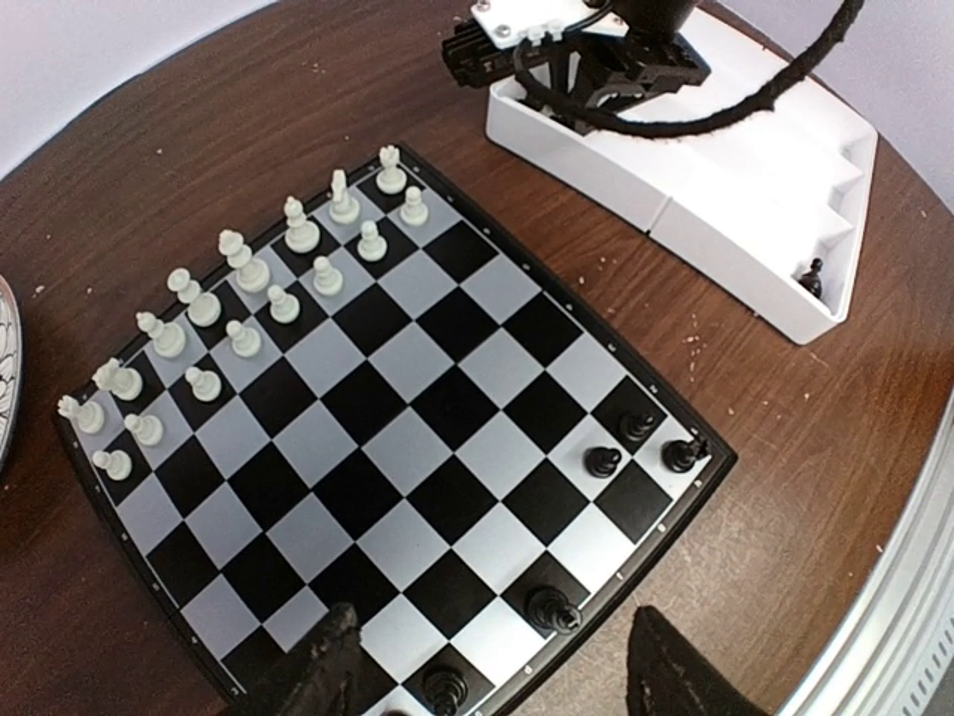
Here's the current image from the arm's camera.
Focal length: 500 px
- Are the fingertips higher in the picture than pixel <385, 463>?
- No.
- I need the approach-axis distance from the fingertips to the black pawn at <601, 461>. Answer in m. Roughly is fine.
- The remaining forward travel before the fingers are even with the black pawn at <601, 461> is 0.14 m.
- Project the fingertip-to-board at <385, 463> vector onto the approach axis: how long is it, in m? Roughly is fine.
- In the gripper's forward direction, the gap from the tips to the board measures 0.13 m.
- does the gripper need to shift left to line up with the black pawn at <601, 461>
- No
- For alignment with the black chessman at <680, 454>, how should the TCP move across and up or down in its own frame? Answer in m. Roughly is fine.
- In the end effector's frame, pointing the fingers straight at the black chessman at <680, 454> calls for a shift of 0.09 m to the right and 0.05 m down.
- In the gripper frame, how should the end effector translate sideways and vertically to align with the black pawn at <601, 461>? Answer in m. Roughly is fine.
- In gripper coordinates, pointing the fingers straight at the black pawn at <601, 461> calls for a shift of 0.05 m to the right and 0.05 m down.
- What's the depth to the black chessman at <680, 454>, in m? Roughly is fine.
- As far as I can tell, the black chessman at <680, 454> is 0.23 m from the camera.
